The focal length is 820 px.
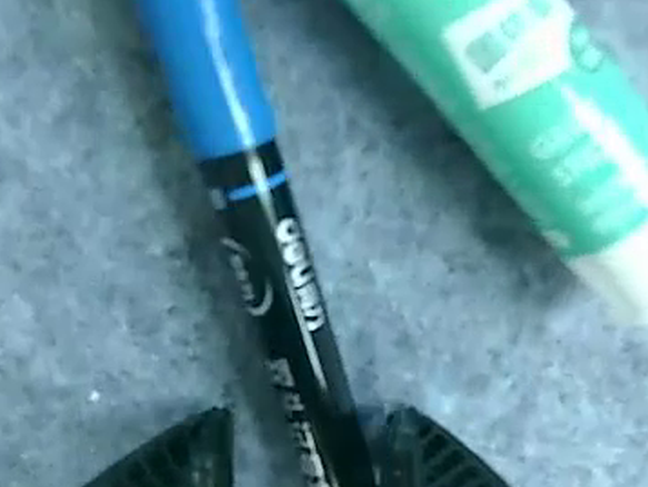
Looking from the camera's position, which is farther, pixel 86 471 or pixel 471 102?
pixel 86 471

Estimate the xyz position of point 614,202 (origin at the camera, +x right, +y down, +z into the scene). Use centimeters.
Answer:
(3.4, -0.5, 9.9)

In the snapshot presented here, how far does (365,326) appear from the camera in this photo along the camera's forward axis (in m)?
0.118

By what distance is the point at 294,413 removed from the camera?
0.112 meters

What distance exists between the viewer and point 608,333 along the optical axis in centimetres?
12.0

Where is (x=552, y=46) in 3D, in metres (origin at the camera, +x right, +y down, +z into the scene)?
(0.026, -0.022, 0.095)

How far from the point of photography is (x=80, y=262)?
0.115m

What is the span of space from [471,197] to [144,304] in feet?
0.160

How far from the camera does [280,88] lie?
112mm

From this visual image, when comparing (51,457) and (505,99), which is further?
(51,457)

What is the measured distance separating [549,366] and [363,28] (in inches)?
2.16

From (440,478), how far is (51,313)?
5.9 cm

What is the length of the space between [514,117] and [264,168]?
1.21 inches

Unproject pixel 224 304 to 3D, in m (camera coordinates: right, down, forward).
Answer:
(-0.014, 0.009, 0.117)

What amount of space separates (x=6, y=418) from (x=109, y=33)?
5.8cm

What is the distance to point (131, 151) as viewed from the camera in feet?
0.369

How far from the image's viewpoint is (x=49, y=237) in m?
0.114

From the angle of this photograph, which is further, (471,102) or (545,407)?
(545,407)

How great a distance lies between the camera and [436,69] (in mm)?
98

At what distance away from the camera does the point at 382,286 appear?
11.7 cm
